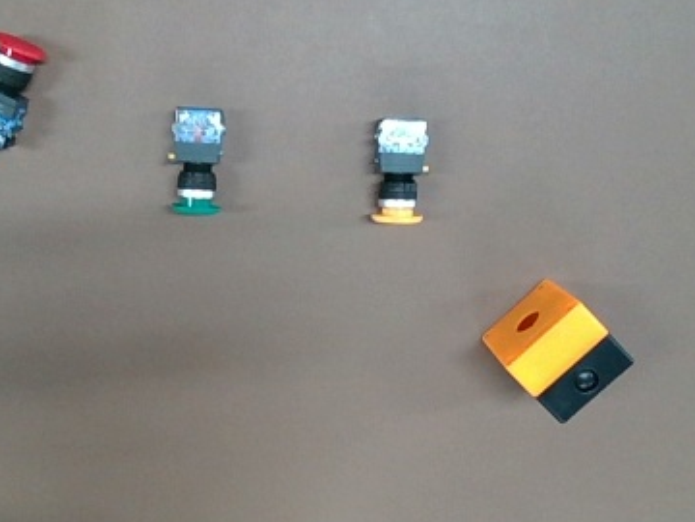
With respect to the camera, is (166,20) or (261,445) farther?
(261,445)

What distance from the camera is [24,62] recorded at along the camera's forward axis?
0.52m

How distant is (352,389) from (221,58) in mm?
281

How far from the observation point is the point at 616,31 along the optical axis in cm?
57.2

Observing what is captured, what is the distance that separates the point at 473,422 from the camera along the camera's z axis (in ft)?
2.08

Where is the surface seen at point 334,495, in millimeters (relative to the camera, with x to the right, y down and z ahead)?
(-11, 203, 639)

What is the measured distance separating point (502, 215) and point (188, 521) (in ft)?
1.21

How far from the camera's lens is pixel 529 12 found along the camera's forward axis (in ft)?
1.85

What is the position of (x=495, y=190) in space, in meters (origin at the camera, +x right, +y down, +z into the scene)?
(0.113, -0.054, 0.591)

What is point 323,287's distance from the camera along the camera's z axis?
598mm

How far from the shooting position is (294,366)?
610 millimetres

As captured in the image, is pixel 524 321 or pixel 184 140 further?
pixel 524 321

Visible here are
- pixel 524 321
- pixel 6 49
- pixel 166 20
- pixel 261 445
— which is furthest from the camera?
pixel 261 445

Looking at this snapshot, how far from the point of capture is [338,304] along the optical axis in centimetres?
60.2

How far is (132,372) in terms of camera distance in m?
0.60

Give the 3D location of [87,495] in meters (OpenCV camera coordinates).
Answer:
(-0.224, 0.203, 0.621)

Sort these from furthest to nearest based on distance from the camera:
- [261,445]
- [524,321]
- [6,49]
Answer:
[261,445]
[524,321]
[6,49]

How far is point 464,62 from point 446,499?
1.189ft

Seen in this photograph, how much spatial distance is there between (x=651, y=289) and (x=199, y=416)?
0.38 m

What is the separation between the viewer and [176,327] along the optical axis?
23.45 inches

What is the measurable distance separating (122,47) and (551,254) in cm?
36.5

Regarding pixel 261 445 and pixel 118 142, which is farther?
pixel 261 445

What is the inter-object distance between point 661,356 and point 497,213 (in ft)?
0.61
